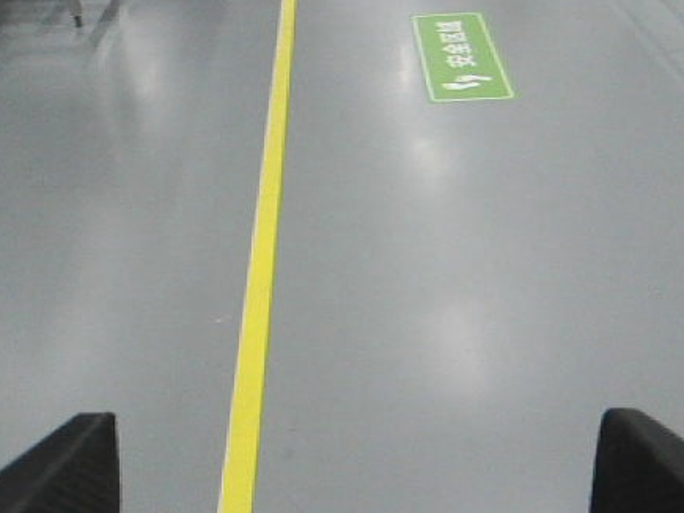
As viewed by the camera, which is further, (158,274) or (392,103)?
(392,103)

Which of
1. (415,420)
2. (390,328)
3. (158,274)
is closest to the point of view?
(415,420)

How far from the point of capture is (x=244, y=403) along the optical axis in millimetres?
1485

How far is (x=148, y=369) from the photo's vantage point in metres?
1.569

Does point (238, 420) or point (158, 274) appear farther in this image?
point (158, 274)

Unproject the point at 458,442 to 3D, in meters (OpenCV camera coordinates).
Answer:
(0.210, 0.336, 1.391)

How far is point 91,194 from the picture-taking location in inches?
83.44

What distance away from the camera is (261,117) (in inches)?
96.93

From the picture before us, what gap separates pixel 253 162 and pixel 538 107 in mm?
920

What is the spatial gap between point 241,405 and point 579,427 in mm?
630

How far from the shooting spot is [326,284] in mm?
1773

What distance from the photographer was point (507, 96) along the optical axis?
2520mm

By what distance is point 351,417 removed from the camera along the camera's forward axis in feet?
4.748

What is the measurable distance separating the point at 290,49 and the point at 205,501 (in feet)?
6.448

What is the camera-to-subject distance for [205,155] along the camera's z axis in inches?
89.47

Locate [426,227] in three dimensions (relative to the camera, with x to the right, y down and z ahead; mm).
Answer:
(213, -73, 1943)

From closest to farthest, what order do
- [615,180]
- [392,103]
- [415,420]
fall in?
1. [415,420]
2. [615,180]
3. [392,103]

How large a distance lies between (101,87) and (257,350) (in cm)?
146.3

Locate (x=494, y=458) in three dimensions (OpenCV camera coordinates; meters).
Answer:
(0.269, 0.357, 1.359)

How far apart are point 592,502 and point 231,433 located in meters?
1.359

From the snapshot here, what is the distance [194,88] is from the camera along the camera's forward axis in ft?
8.658

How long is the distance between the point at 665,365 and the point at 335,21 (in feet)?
6.754
